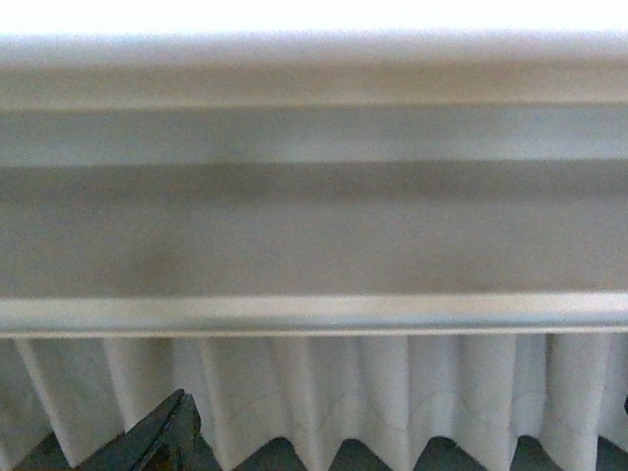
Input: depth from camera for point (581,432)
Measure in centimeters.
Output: 71.8 centimeters
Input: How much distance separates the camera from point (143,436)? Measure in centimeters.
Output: 8.3 centimeters
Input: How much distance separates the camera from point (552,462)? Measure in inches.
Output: 30.2 inches
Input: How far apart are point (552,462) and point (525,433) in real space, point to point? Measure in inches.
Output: 2.2 inches
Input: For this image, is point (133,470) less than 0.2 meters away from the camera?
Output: yes
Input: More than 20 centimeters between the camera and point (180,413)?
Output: no
